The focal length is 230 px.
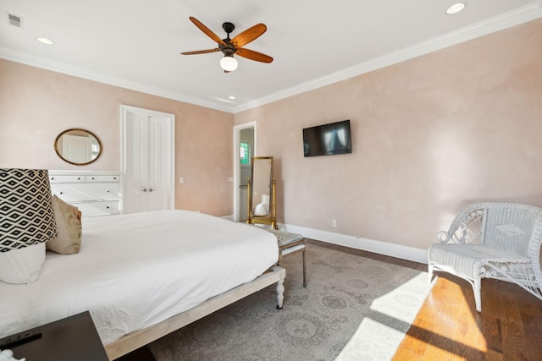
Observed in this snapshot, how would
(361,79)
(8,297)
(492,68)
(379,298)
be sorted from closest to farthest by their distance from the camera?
(8,297) → (379,298) → (492,68) → (361,79)

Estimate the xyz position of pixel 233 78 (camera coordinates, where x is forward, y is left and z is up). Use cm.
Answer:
(389, 63, 170)

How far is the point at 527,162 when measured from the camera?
2.35m

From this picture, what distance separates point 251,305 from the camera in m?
2.03

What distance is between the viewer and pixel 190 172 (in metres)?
4.86

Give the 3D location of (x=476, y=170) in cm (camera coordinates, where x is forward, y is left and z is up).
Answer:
(261, -228, 11)

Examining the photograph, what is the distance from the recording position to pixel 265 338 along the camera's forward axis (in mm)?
1629

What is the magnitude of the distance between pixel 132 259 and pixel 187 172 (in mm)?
3675

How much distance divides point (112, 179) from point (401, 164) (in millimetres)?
4308

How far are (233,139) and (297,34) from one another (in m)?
3.17

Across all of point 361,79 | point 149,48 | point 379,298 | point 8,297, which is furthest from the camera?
point 361,79

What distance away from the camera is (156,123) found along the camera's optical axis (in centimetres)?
445

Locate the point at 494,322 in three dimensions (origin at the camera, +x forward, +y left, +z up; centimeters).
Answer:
(177, -168, -107)

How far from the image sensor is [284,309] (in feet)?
6.43

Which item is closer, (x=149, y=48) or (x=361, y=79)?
(x=149, y=48)

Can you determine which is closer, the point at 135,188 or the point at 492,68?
the point at 492,68

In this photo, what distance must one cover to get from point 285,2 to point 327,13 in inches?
17.8

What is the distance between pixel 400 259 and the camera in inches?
122

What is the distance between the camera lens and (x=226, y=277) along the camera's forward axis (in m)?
1.54

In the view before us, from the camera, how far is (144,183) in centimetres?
433

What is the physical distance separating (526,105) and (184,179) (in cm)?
501

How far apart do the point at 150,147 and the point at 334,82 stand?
3489 mm

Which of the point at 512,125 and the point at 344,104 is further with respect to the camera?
the point at 344,104
